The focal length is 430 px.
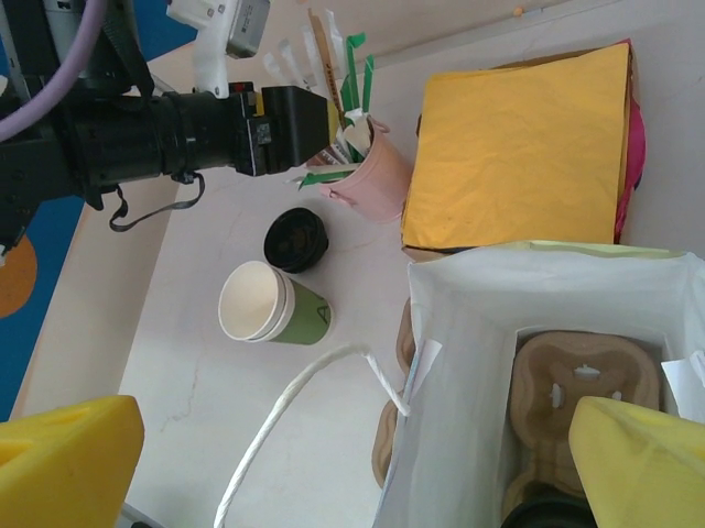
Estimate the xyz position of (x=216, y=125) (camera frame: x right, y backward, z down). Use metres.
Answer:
(-0.096, -0.310, -0.099)

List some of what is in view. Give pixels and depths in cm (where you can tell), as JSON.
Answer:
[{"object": "brown cardboard carrier", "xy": [584, 380], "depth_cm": 38.0}, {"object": "takeout coffee", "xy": [545, 517]}]

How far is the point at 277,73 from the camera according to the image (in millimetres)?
456

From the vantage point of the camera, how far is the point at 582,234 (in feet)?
1.205

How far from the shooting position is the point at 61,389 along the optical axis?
2.444ft

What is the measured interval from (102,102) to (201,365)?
0.478 meters

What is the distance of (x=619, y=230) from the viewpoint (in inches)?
13.88

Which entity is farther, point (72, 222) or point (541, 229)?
point (72, 222)

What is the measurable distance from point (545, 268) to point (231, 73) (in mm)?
750

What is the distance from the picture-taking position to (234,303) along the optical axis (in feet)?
1.602

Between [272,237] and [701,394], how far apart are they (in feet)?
1.686

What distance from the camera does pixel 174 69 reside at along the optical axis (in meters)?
0.813

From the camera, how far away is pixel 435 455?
251mm

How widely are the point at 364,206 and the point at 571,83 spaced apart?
0.805ft

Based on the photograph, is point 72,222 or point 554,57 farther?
point 72,222

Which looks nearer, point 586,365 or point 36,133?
point 36,133

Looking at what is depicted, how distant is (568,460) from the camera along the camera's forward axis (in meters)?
0.340

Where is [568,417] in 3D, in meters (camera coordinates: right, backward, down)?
(0.192, -0.377, 0.135)
